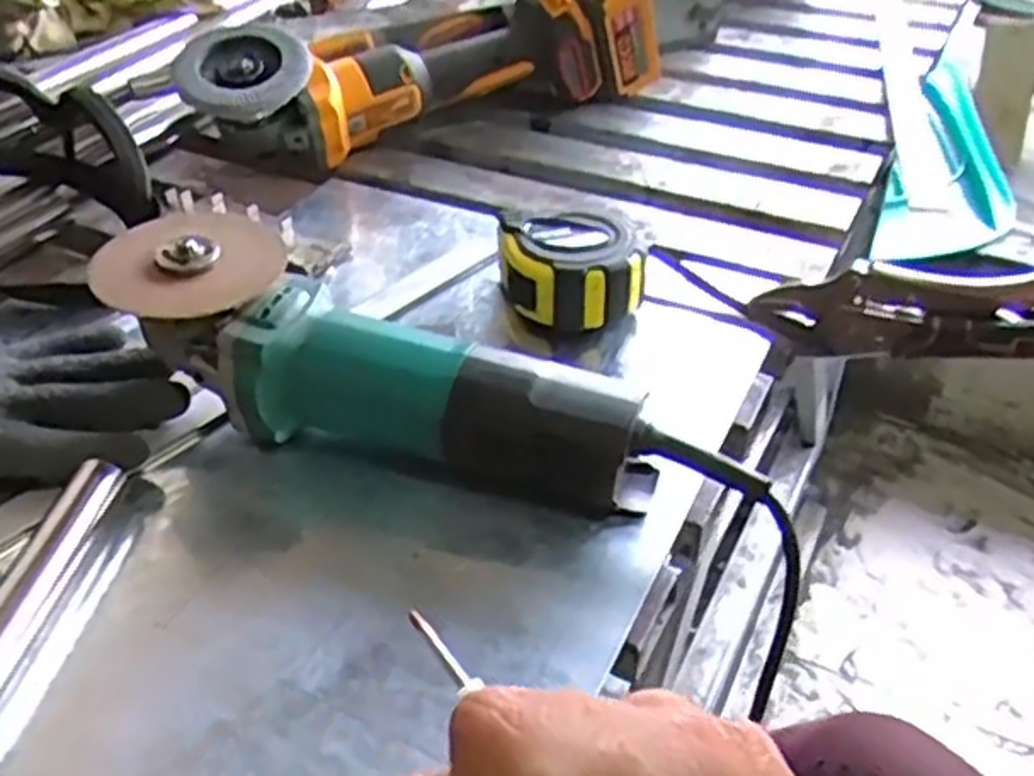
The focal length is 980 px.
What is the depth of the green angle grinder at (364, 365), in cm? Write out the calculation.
Endpoints: (93, 256), (646, 506)
Real size ≈ 29.6 cm
Apparent size = √((646 - 93)² + (506 - 256)²) = 607 px
Depth = focal length · real size / apparent size = 980 · 29.6 / 607 = 47.8 cm
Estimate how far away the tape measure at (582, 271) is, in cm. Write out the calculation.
Endpoints: (500, 271), (645, 271)
Real size ≈ 8.5 cm
Apparent size = 645 - 500 = 145 px
Depth = focal length · real size / apparent size = 980 · 8.5 / 145 = 57.4 cm
